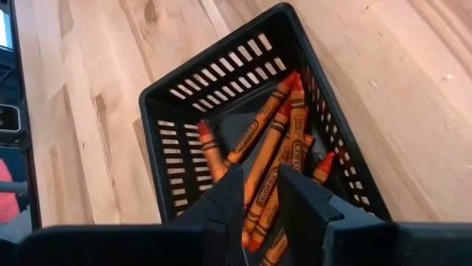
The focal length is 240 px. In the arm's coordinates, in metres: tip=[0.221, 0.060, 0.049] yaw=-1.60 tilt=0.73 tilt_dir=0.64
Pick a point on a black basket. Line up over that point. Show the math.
Black basket: at (220, 86)
Where the gripper would land: (299, 175)
Error right in the picture ≈ -0.046 m
Error up in the picture ≈ 0.063 m
Picture right, in the arm's axes = (cos(yaw), sin(yaw)) = (cos(-1.60), sin(-1.60)) = (-0.029, -1.000)
Picture up, in the arm's axes = (-sin(yaw), cos(yaw)) = (1.000, -0.029)
Move = error right * picture right + error up * picture up = -0.046 * (-0.029, -1.000) + 0.063 * (1.000, -0.029) = (0.064, 0.044) m
Goal = tip + move = (0.221, 0.060) + (0.064, 0.044) = (0.285, 0.104) m
Length of the move = sqrt(0.064^2 + 0.044^2) = 0.078 m
Already lined up (within 0.02 m)? 0.078 >= 0.02, so no
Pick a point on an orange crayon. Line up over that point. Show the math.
Orange crayon: at (281, 119)
Where the gripper would land: (299, 175)
Error right in the picture ≈ -0.008 m
Error up in the picture ≈ 0.038 m
Picture right, in the arm's axes = (cos(yaw), sin(yaw)) = (cos(-1.60), sin(-1.60)) = (-0.029, -1.000)
Picture up, in the arm's axes = (-sin(yaw), cos(yaw)) = (1.000, -0.029)
Move = error right * picture right + error up * picture up = -0.008 * (-0.029, -1.000) + 0.038 * (1.000, -0.029) = (0.038, 0.007) m
Goal = tip + move = (0.221, 0.060) + (0.038, 0.007) = (0.259, 0.067) m
Length of the move = sqrt(0.038^2 + 0.007^2) = 0.039 m
Already lined up (within 0.02 m)? 0.039 >= 0.02, so no
